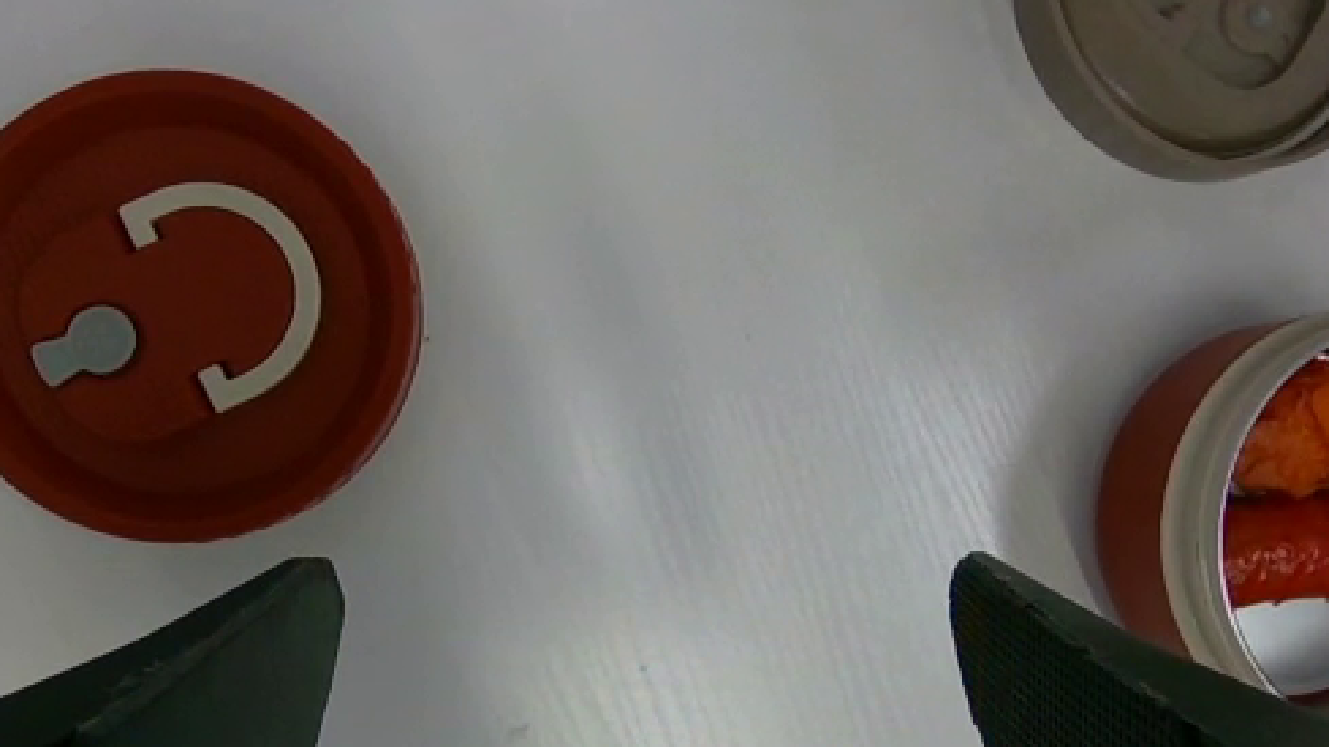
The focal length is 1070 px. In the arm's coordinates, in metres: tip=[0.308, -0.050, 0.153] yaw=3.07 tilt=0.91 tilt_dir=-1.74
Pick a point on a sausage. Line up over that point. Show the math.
Sausage: at (1324, 547)
Where the gripper would land: (579, 536)
Gap right in the image: about 0.192 m
Gap up in the image: about -0.003 m
Image right, in the arm's axes = (cos(yaw), sin(yaw)) = (cos(3.07), sin(3.07)) = (-0.997, 0.072)
Image up, in the arm's axes = (-sin(yaw), cos(yaw)) = (-0.072, -0.997)
Move = gap right * image right + gap up * image up = 0.192 * (-0.997, 0.072) + (-0.003) * (-0.072, -0.997) = (-0.191, 0.017) m
Goal = tip + move = (0.308, -0.050) + (-0.191, 0.017) = (0.117, -0.033) m
Length of the move = sqrt((-0.191)^2 + 0.017^2) = 0.192 m
Lined up before moving (within 0.02 m)? 0.192 >= 0.02, so no
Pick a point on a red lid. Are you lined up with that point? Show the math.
Red lid: at (175, 289)
Where the gripper would land: (579, 536)
Gap right in the image: about -0.099 m
Gap up in the image: about 0.061 m
Image right, in the arm's axes = (cos(yaw), sin(yaw)) = (cos(3.07), sin(3.07)) = (-0.997, 0.072)
Image up, in the arm's axes = (-sin(yaw), cos(yaw)) = (-0.072, -0.997)
Move = gap right * image right + gap up * image up = -0.099 * (-0.997, 0.072) + 0.061 * (-0.072, -0.997) = (0.094, -0.068) m
Goal = tip + move = (0.308, -0.050) + (0.094, -0.068) = (0.402, -0.118) m
Length of the move = sqrt(0.094^2 + (-0.068)^2) = 0.116 m
Lined up (within 0.02 m)? 0.116 >= 0.02, so no
